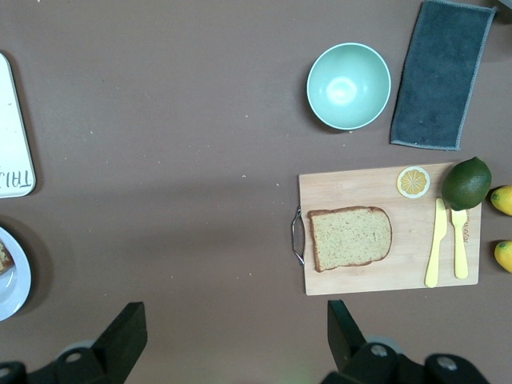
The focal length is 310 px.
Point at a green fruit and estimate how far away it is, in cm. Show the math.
Location: (466, 184)
Endpoints: (452, 169), (482, 200)
Span in pixels = sqrt((482 - 452)^2 + (200 - 169)^2) = 43 px
Physical span: about 6.7 cm
Distance from the camera = focal length * physical span / span in pixels = 310 * 6.7 / 43 = 48.3 cm
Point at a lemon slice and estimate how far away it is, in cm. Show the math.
Location: (413, 182)
Endpoints: (397, 182), (430, 182)
Span in pixels = 430 - 397 = 33 px
Physical span: about 5.9 cm
Distance from the camera = focal length * physical span / span in pixels = 310 * 5.9 / 33 = 55.4 cm
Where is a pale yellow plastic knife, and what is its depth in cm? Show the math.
Location: (442, 222)
Endpoints: (431, 287), (443, 202)
Span in pixels = sqrt((443 - 431)^2 + (287 - 202)^2) = 86 px
Physical span: about 16.4 cm
Distance from the camera = focal length * physical span / span in pixels = 310 * 16.4 / 86 = 59.1 cm
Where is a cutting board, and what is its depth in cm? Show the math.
Location: (366, 187)
Endpoints: (305, 233), (432, 225)
Span in pixels = sqrt((432 - 305)^2 + (233 - 225)^2) = 127 px
Physical span: about 23.7 cm
Distance from the camera = focal length * physical span / span in pixels = 310 * 23.7 / 127 = 57.9 cm
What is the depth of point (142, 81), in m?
0.546
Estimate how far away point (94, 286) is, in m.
0.620
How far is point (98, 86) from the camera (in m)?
0.550
